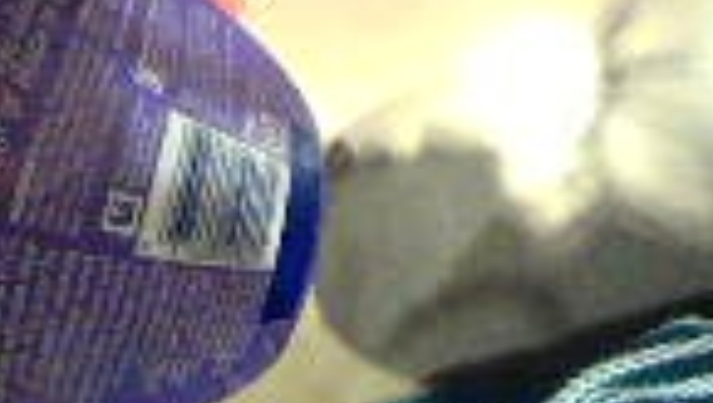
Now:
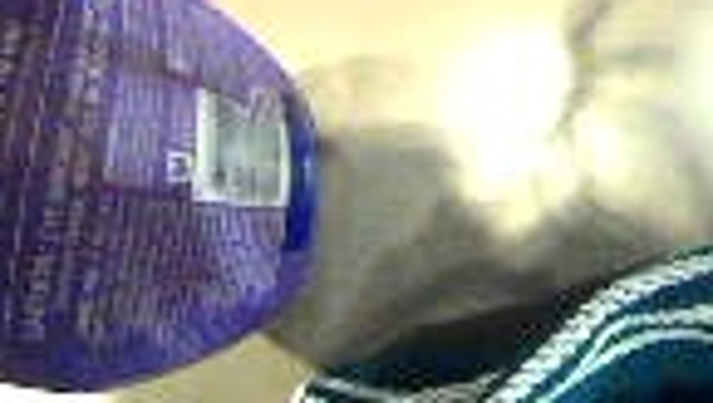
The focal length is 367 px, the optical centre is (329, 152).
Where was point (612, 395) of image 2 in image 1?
out of view
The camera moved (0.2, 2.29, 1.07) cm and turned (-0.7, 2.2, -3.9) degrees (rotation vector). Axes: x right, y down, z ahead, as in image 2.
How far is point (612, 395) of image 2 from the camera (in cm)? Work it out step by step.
In image 1: out of view, so can't triangulate
Estimated depth ≈ 4.8 cm
